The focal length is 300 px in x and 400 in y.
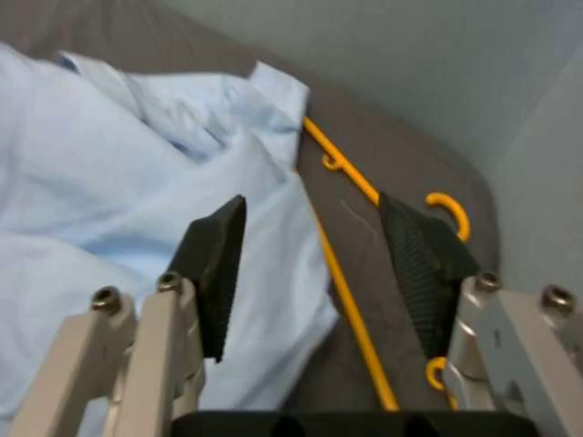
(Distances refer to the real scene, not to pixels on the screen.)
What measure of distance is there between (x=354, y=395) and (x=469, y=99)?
0.407 metres

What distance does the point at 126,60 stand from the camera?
486 mm

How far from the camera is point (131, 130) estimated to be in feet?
0.920

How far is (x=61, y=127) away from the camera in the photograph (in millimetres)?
294

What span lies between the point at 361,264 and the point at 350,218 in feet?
0.157

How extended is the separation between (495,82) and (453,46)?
0.245 feet

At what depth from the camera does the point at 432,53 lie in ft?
1.523

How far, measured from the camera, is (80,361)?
0.213ft

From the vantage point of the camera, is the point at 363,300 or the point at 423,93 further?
the point at 423,93

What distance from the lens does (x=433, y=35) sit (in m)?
0.451

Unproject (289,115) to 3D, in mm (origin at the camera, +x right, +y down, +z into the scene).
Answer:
(1, -103, 388)

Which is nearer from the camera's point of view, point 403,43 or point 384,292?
point 384,292

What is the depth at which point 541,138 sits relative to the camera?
1.239ft

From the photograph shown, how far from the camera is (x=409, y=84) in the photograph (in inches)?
19.78

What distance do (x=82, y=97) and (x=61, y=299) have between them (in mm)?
166

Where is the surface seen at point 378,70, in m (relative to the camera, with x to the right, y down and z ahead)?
(0.156, -0.195, 0.515)

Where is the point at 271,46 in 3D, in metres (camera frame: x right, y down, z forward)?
(-0.033, -0.254, 0.579)

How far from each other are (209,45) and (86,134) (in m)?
0.337

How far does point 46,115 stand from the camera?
0.299m

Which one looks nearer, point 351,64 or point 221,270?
point 221,270

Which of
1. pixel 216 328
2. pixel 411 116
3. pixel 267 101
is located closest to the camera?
pixel 216 328

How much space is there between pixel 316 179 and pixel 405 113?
0.253 metres

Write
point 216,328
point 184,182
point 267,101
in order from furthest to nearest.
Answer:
1. point 267,101
2. point 184,182
3. point 216,328
